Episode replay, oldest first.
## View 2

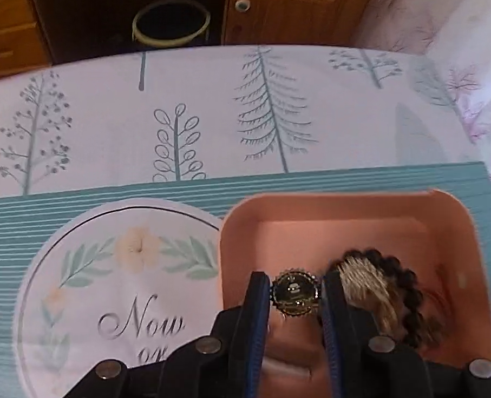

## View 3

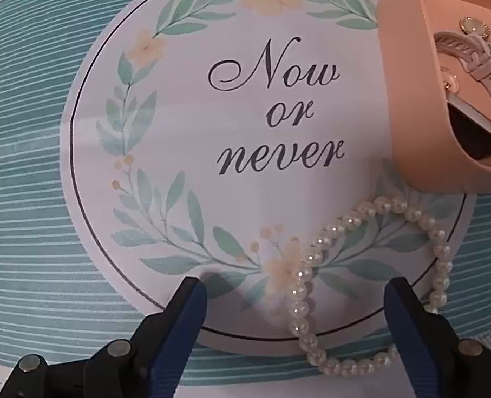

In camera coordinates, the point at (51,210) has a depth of 5 in.
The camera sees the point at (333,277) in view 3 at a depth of 5 in.
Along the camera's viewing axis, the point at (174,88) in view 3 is 6 in out.
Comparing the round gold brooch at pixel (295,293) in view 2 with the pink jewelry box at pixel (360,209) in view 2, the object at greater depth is the pink jewelry box.
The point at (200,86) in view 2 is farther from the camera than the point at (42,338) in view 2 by 4 in.
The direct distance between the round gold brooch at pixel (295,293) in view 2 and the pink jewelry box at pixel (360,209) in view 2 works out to 4 in.
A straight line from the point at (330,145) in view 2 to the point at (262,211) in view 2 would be 4 in long.
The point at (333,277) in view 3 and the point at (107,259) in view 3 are 4 in apart.
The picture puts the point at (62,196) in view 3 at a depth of 5 in.
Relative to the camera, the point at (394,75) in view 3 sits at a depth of 5 in.
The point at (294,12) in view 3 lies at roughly 6 in from the camera.
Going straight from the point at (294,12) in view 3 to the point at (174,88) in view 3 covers 3 in.
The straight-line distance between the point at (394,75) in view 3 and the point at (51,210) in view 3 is 7 in.
